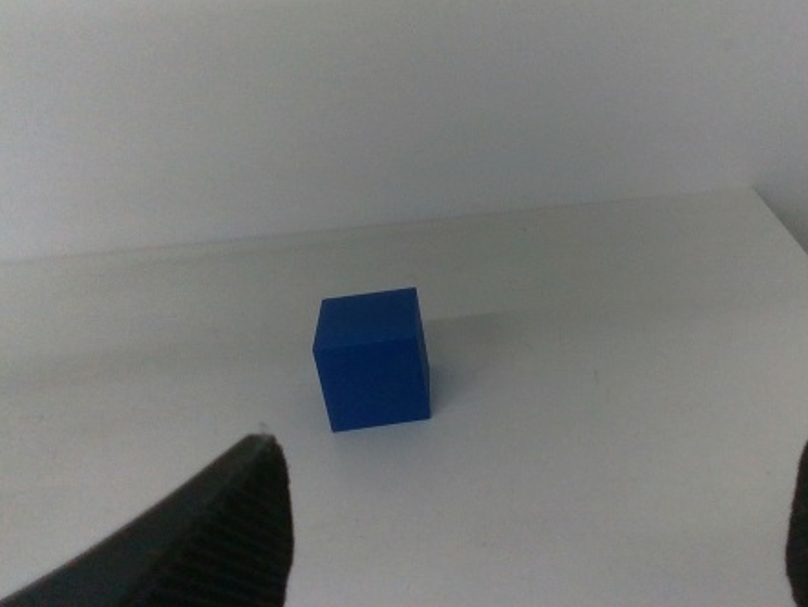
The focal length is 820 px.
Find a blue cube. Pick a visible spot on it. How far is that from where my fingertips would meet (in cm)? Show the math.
Where the fingertips would meet: at (536, 505), depth ≈ 11.9 cm
Blue cube: at (370, 335), depth ≈ 39.6 cm
Forward = object depth − fingertip depth = 39.6 − 11.9 = 27.7 cm
Right of the fingertips ≈ -6.2 cm
Down from the fingertips ≈ -0.6 cm
Distance = √(forward² + right² + down²) = √(27.7² + (-6.2)² + (-0.6)²) = 28.4 cm
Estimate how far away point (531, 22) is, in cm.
57.2
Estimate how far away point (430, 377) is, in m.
0.45
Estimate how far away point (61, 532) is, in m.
0.37
